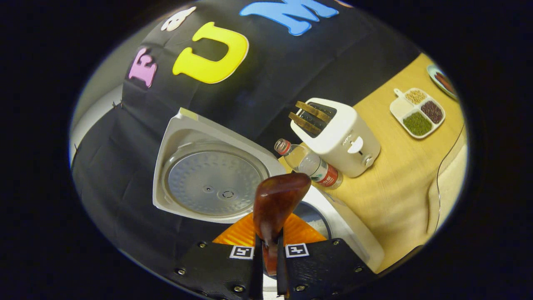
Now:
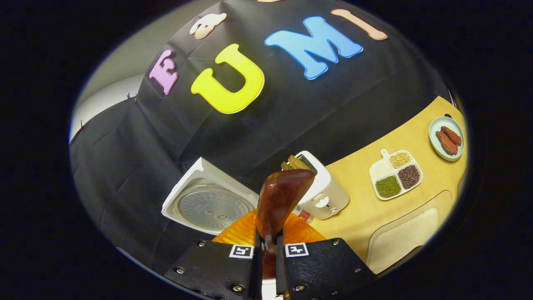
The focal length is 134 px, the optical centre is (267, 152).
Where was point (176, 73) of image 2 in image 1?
[155, 64]
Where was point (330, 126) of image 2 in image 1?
[330, 77]
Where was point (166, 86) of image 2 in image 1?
[148, 79]
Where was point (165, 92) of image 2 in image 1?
[148, 85]
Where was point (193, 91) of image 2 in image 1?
[175, 72]
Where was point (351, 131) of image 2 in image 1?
[354, 80]
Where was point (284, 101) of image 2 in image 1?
[275, 58]
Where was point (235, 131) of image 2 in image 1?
[228, 100]
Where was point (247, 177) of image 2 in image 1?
hidden
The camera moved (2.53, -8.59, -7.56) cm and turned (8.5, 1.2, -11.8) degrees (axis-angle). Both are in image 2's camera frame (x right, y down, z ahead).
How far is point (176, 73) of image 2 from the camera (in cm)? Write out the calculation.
Same point in image 1: (155, 64)
Lens distortion: too large to triangulate
Depth ≈ 51.1 cm
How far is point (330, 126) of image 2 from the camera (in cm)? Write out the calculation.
Same point in image 1: (330, 77)
Lens distortion: too large to triangulate
Depth ≈ 51.4 cm
